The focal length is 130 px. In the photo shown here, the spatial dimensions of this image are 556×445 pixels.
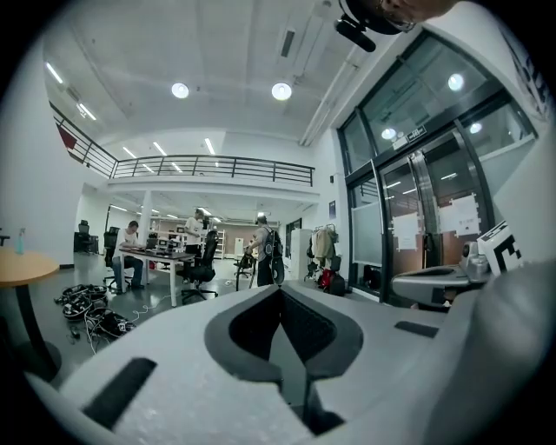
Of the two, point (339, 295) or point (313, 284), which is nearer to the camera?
point (339, 295)

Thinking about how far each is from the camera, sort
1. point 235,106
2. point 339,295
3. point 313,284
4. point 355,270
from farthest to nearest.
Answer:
point 235,106, point 313,284, point 355,270, point 339,295

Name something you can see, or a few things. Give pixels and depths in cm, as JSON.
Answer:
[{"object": "balcony rail", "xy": [208, 162], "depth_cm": 378.6}]

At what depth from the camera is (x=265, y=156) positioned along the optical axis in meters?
4.24

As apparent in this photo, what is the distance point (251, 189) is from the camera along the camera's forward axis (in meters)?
3.73

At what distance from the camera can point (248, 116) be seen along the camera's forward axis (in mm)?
3972

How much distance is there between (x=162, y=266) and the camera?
3.83 metres

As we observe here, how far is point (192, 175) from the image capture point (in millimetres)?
3642

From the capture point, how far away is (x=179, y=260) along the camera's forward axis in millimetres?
1698

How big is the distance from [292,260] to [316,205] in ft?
7.14

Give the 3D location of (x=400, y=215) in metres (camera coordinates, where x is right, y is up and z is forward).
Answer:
(2.048, 0.103, 1.720)

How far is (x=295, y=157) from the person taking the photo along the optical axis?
4.47 metres

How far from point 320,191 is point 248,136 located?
3.25 metres

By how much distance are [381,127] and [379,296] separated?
3.47 m

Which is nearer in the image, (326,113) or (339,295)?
(339,295)

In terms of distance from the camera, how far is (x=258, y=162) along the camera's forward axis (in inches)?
162.80

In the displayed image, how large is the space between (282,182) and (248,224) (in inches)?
164.72

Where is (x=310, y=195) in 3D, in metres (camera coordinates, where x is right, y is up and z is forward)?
(1.046, 0.833, 4.049)
